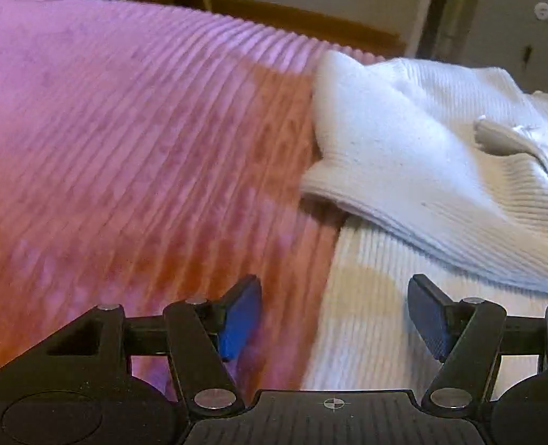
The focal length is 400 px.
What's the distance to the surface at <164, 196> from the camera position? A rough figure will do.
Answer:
205 mm
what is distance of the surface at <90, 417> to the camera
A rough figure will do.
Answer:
58 mm
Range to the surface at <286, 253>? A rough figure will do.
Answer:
186 mm
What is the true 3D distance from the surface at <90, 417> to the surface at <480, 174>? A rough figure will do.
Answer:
226 mm
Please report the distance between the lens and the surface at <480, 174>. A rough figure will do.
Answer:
212 mm
